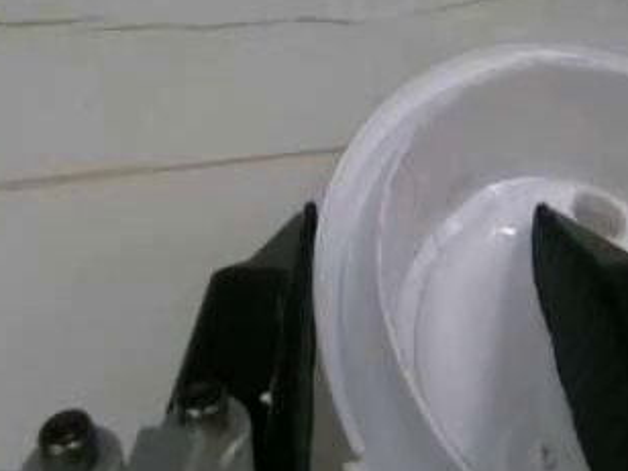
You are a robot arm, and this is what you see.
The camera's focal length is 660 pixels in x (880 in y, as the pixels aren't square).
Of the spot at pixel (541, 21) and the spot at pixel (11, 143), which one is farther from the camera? the spot at pixel (541, 21)
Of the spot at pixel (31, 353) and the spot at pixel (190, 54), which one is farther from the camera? the spot at pixel (190, 54)
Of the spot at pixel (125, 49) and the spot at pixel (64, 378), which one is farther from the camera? the spot at pixel (125, 49)
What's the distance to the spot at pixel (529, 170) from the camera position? about 15.4cm
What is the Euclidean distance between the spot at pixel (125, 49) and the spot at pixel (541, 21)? about 11.2cm
